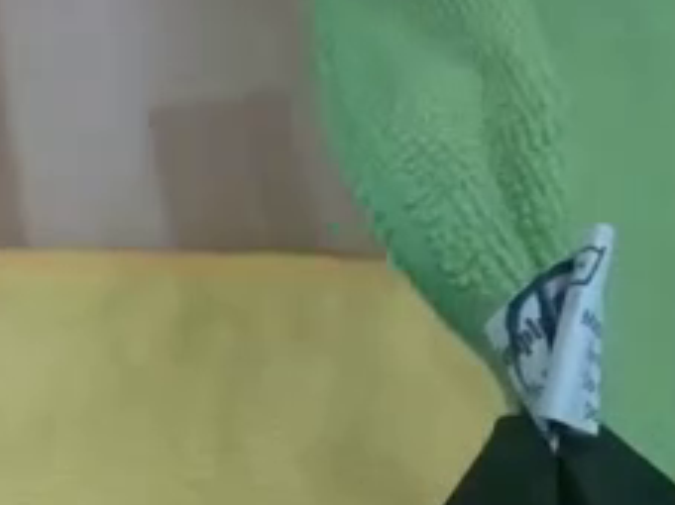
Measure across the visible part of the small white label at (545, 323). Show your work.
Actual size ≈ 1.3 cm
Opposite edges: (493, 319), (602, 328)
Size in pixels = √((602 - 493)² + (328 - 319)²) = 109 px
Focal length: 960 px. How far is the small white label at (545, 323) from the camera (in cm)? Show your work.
Depth = focal length × actual size / size in pixels = 960 × 1.3 / 109 = 11.4 cm
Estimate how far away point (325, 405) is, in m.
0.248
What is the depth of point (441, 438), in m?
0.252
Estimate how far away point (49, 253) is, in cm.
24.3
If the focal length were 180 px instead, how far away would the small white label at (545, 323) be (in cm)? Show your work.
Depth = focal length × actual size / size in pixels = 180 × 1.3 / 109 = 2.1 cm
